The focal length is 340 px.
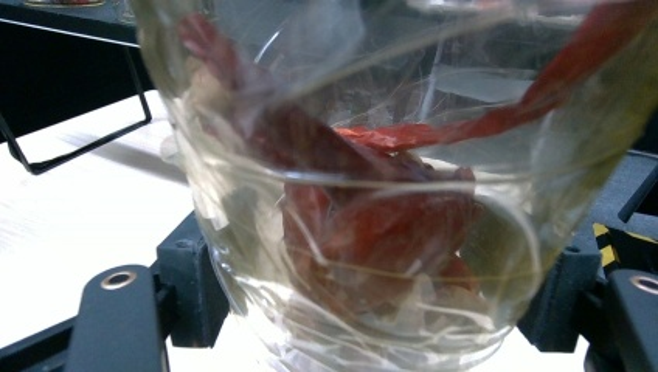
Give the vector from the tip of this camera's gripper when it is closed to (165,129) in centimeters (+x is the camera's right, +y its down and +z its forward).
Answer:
(-29.1, -10.4, 46.9)

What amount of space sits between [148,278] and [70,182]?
491 millimetres

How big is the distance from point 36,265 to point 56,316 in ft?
0.257

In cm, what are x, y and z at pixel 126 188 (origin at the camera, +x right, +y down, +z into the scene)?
(-26.7, 0.4, 44.3)

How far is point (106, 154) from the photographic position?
0.507 metres

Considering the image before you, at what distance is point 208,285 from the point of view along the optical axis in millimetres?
74

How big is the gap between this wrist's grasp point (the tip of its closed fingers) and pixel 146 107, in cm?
61.3

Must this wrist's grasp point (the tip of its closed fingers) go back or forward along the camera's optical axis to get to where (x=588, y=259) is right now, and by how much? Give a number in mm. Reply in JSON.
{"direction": "back", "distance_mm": 45}

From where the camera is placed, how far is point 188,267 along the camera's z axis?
7.0 centimetres

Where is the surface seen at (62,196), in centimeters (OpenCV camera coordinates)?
(-33.7, 1.3, 42.4)

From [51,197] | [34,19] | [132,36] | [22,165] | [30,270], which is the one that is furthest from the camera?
[22,165]

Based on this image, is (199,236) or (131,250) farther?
(131,250)

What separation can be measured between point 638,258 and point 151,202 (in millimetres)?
1621

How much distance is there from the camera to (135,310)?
57mm

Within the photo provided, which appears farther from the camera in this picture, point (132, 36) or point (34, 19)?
point (34, 19)

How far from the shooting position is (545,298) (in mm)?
71

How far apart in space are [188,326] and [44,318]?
1.038ft

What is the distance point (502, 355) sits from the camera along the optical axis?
0.924 feet

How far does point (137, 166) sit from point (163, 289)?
48.4 centimetres

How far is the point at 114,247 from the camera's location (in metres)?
0.360

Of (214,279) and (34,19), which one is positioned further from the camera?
(34,19)

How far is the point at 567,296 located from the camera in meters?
0.070

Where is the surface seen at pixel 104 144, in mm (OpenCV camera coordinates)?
(-353, -64, 529)

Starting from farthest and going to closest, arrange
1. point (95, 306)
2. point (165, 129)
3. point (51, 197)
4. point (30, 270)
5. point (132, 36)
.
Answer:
point (165, 129)
point (51, 197)
point (30, 270)
point (132, 36)
point (95, 306)

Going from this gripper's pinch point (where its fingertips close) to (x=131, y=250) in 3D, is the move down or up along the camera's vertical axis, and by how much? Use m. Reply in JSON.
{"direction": "down", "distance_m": 0.062}

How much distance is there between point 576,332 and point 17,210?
1.756ft

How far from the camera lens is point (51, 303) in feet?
0.990
